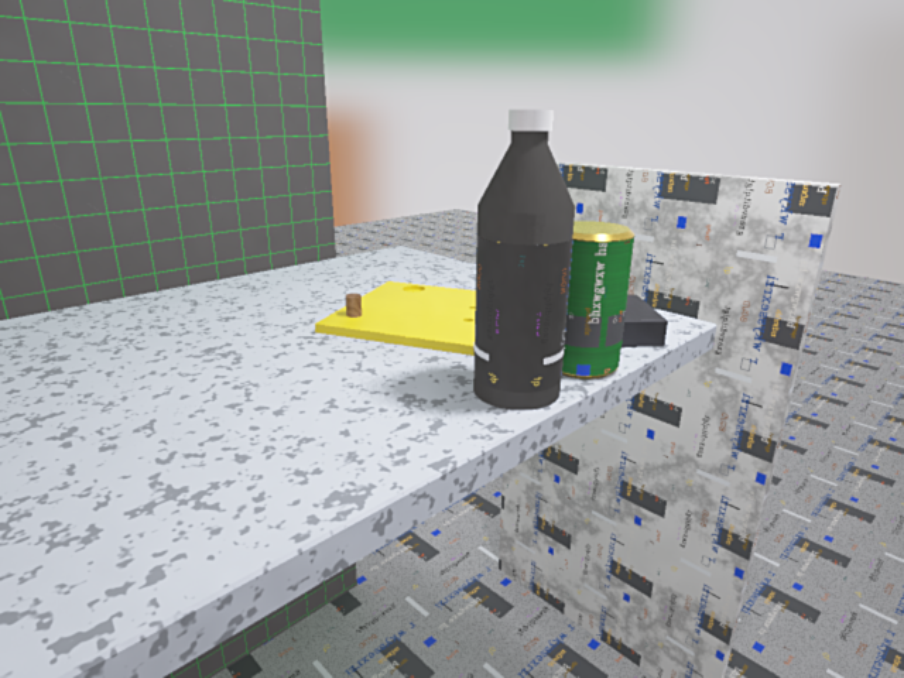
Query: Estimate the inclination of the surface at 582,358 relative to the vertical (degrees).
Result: 0
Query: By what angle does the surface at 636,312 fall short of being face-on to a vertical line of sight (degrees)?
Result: 0
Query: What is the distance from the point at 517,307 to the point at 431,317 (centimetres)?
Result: 21
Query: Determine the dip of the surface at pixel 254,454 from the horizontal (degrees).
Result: 0
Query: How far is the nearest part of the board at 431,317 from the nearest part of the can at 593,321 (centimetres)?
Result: 5
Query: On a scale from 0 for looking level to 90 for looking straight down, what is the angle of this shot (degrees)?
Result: 21
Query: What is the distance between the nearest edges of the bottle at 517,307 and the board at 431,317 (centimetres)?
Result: 4
